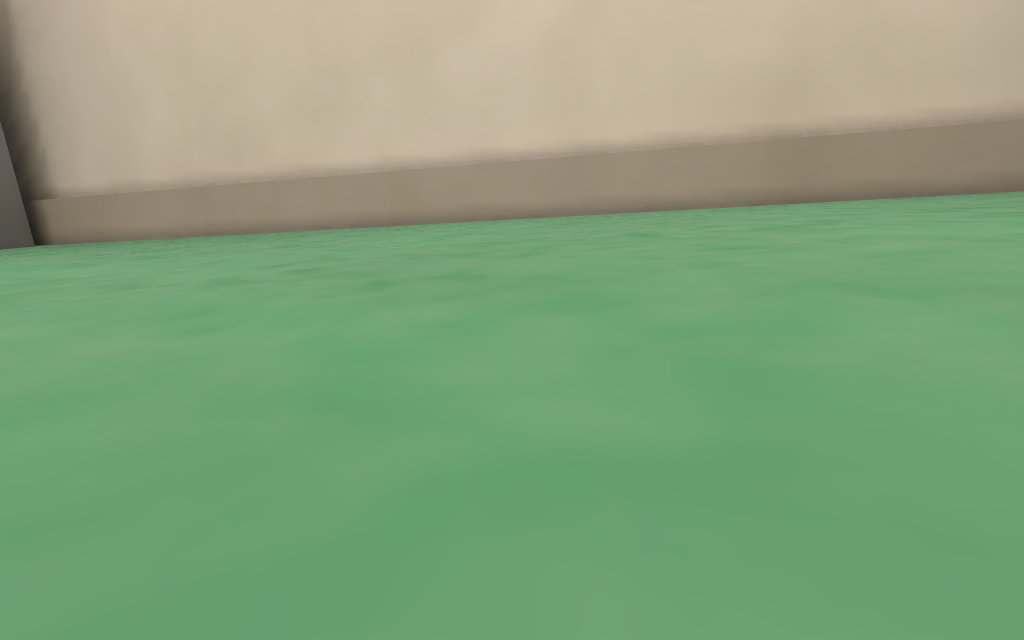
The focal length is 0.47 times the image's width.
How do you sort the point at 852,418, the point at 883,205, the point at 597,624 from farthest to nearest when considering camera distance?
1. the point at 883,205
2. the point at 852,418
3. the point at 597,624

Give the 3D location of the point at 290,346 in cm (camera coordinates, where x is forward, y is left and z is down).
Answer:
(14.0, 6.2, 0.7)

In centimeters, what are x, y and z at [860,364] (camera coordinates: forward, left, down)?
(9.9, -6.9, 0.9)

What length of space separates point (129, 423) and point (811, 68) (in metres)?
1.168

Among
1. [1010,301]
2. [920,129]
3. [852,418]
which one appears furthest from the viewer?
[920,129]

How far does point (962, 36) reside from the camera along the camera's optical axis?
881 millimetres

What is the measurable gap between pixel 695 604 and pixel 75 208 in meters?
1.761

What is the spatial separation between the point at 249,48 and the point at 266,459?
1397 millimetres

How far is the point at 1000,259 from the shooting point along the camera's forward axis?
0.681ft

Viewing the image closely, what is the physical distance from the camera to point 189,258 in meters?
0.512

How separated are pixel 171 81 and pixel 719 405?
156.0cm

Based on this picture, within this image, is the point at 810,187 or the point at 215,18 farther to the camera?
the point at 215,18

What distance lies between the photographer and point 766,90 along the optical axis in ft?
3.163

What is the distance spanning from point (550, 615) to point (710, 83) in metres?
1.127

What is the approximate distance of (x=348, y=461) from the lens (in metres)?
0.073

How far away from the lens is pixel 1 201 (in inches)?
49.08

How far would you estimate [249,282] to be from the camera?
28.7 centimetres

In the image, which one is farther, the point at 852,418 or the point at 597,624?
the point at 852,418

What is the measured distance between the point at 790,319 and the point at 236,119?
4.595 feet

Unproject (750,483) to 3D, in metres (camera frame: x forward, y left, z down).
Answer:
(0.061, -0.029, 0.020)

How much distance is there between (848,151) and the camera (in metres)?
0.916

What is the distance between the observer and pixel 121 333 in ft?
0.562
